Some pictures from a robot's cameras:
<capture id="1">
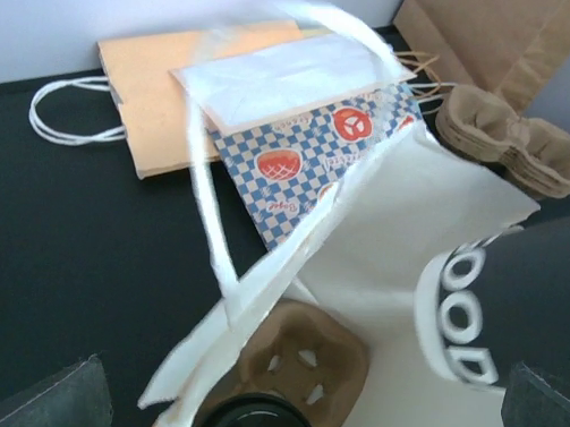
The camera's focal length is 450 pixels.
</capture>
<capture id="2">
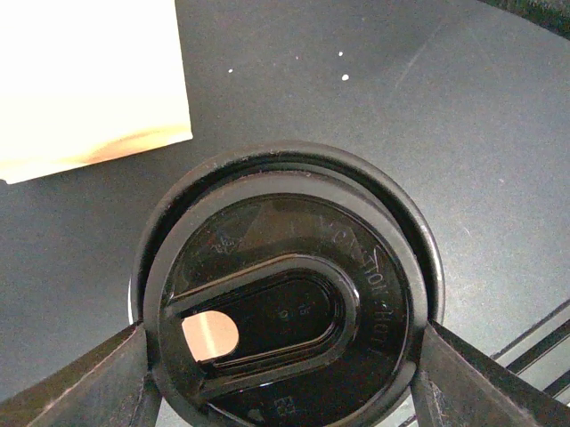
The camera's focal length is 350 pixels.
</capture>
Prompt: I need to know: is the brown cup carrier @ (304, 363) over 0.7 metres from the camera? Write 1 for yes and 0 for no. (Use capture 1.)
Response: 0

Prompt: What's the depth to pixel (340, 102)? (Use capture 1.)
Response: Around 0.57 metres.

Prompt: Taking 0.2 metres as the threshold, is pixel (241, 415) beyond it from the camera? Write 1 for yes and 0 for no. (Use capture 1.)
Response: 1

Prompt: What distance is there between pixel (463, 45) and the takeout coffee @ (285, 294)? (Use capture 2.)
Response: approx 0.26 metres

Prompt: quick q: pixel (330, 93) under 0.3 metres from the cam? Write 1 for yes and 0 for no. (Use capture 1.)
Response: 0

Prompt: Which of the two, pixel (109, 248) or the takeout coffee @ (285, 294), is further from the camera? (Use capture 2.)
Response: It's pixel (109, 248).

